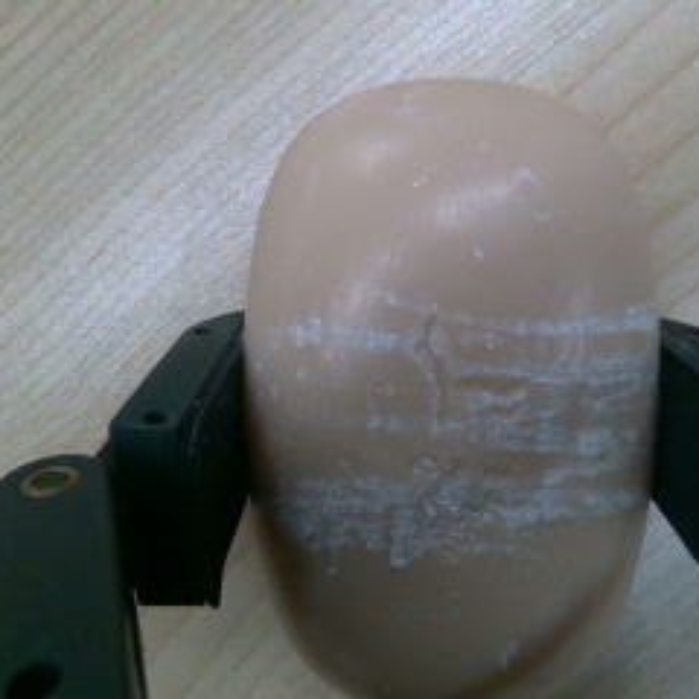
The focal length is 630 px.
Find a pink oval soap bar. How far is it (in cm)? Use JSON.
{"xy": [452, 318], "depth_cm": 6.9}
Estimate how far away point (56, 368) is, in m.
0.11
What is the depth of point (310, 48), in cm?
9.9
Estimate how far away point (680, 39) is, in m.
0.10
